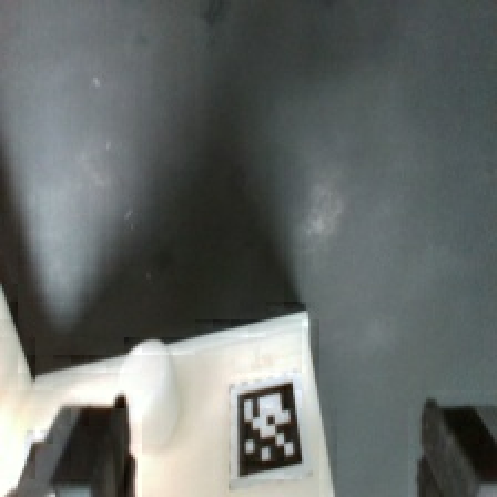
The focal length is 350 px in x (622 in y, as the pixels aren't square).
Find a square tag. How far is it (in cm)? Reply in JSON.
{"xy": [267, 440], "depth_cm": 11.5}
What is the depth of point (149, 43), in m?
0.111
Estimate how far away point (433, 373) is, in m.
0.157
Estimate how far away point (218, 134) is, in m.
0.121
